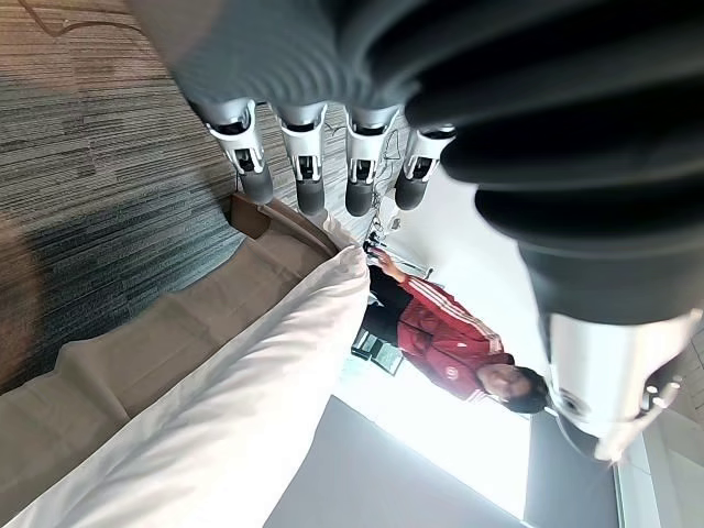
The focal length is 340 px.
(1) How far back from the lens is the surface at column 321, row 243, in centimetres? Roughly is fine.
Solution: 98 cm
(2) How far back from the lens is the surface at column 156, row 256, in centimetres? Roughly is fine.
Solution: 94 cm
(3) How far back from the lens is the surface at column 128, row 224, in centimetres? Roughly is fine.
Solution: 82 cm
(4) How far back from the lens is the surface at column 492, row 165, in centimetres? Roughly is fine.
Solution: 8 cm
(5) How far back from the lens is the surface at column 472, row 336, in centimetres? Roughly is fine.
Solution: 148 cm
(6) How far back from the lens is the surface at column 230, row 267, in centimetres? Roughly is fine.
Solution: 81 cm
